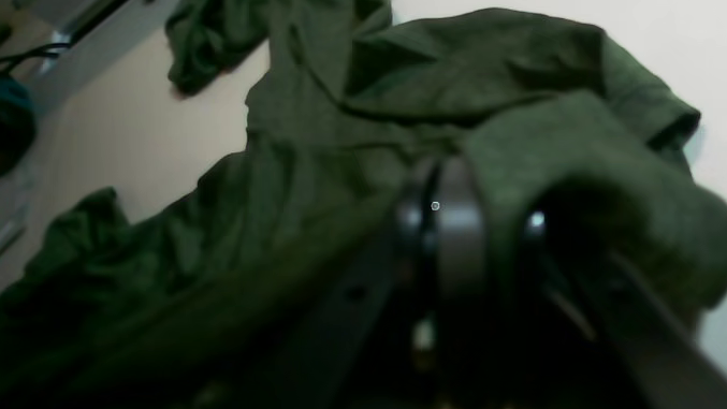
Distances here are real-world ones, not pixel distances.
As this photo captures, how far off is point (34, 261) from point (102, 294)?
10.8 cm

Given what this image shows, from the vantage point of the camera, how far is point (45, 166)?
0.68 meters

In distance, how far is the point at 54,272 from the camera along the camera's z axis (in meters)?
0.51

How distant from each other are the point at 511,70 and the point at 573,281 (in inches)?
8.91

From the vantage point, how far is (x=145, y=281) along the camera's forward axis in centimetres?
44.4

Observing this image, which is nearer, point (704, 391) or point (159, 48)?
point (704, 391)

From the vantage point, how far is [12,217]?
676 mm

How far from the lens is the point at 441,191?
9.8cm

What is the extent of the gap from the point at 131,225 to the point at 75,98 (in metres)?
0.29

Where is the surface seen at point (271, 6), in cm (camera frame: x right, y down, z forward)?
(-6.2, -14.1, 45.9)

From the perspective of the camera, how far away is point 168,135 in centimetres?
52.7

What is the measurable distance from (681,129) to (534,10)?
0.12m

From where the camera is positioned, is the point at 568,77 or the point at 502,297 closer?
the point at 502,297

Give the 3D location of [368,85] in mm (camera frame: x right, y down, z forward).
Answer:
(5, -68, 353)

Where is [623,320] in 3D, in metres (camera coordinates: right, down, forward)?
(0.033, 0.015, 0.070)

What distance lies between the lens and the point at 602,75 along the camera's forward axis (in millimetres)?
237

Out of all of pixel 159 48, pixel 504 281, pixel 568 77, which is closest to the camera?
pixel 504 281

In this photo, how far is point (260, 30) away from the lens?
0.48 metres

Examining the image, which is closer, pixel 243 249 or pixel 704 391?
pixel 704 391

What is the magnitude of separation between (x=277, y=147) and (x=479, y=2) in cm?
15.0

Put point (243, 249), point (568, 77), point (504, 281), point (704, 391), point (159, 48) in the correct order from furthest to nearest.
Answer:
1. point (159, 48)
2. point (243, 249)
3. point (568, 77)
4. point (504, 281)
5. point (704, 391)

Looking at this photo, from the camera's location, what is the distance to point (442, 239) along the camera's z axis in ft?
0.30
